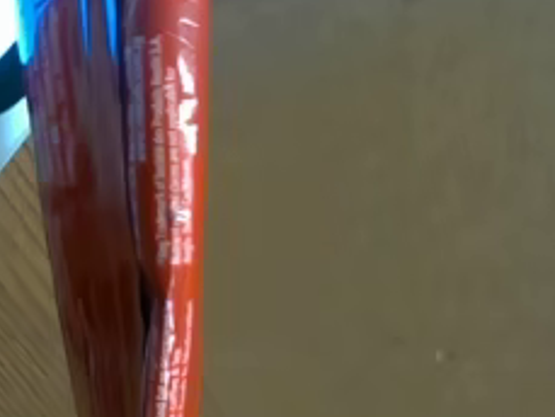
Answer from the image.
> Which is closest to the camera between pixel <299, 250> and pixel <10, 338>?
Pixel <10, 338>
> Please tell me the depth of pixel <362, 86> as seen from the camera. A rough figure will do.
27 centimeters
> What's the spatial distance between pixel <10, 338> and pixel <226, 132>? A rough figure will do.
11 centimeters
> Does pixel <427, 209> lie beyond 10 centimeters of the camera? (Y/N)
Y
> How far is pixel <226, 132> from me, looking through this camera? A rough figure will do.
28 centimeters
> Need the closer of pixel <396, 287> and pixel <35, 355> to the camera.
Pixel <35, 355>
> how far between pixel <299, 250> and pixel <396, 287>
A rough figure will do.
4 centimeters
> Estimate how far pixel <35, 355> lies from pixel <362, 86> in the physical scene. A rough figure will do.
14 centimeters
